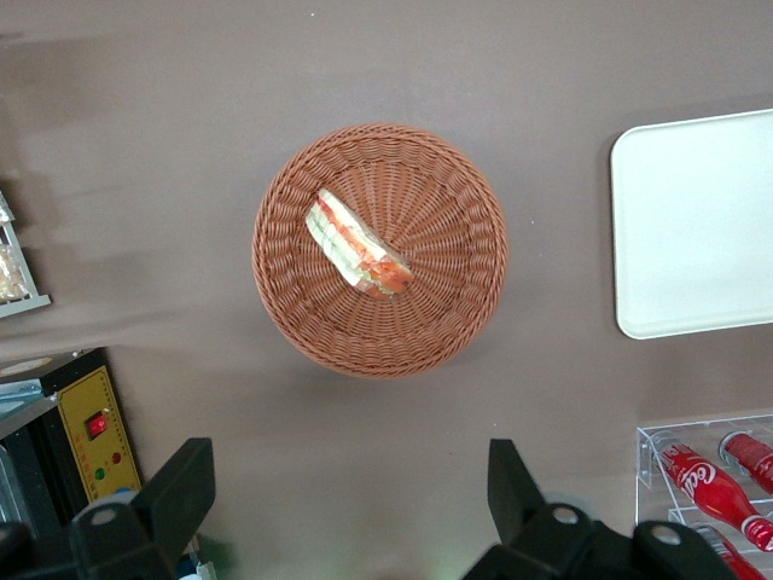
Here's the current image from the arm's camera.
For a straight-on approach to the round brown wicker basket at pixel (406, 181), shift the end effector 3.5 centimetres right and 12.1 centimetres up.
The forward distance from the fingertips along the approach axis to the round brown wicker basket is 42.7 centimetres.
